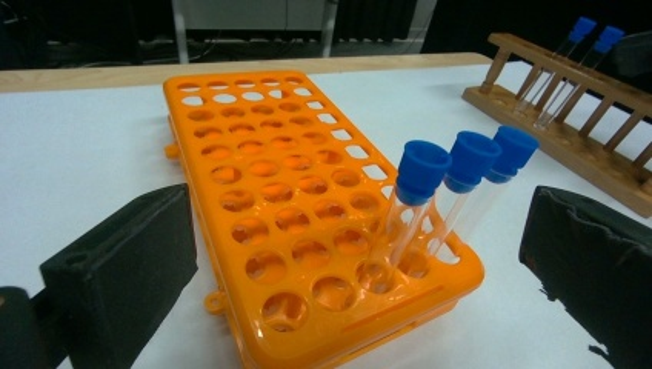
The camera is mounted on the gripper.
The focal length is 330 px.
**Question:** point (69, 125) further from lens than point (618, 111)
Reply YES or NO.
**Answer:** NO

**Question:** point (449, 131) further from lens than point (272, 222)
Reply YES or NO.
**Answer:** YES

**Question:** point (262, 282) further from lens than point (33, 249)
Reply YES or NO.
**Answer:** NO

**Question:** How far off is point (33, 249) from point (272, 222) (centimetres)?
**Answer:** 14.5 cm

